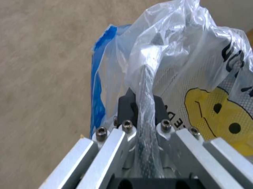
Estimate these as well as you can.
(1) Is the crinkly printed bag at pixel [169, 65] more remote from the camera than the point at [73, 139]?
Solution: No.
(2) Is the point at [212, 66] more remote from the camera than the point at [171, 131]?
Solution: Yes.
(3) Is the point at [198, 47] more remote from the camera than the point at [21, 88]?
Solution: No.
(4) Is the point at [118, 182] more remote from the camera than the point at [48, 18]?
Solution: No.
